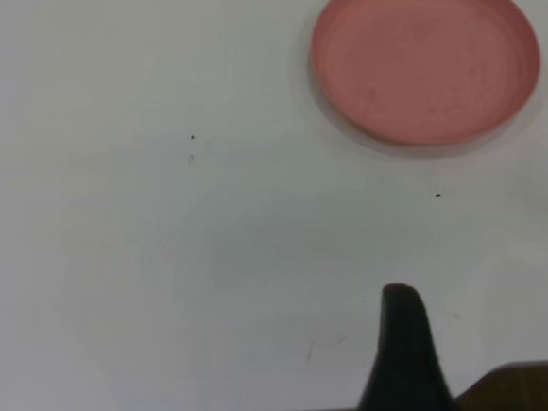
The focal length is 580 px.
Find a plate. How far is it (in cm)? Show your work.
Position in the image: (425, 53)
Endpoints: (310, 56), (540, 56)
Span in the image = 540 − 310 = 230 px
Physical span ≈ 19.6 cm
Depth = focal length × physical span ÷ span in the image = 580 × 19.6 ÷ 230 = 49.4 cm
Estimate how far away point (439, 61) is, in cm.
49.8
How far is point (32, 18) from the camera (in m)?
0.517
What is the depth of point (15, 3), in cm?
52.2
